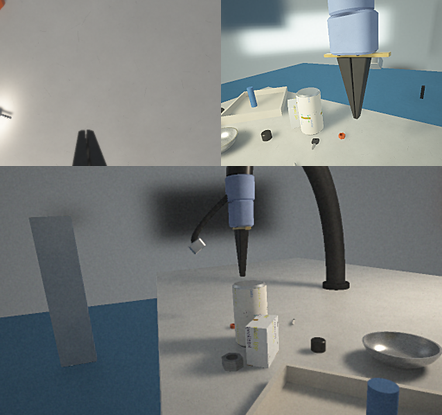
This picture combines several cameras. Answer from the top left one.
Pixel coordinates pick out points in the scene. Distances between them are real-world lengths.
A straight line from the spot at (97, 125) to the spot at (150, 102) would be 76 millimeters long.
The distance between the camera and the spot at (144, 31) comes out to 213 millimeters.
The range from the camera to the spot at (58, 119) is 269 millimeters.
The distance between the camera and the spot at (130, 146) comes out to 339 millimeters.
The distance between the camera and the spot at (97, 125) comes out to 292 millimeters.
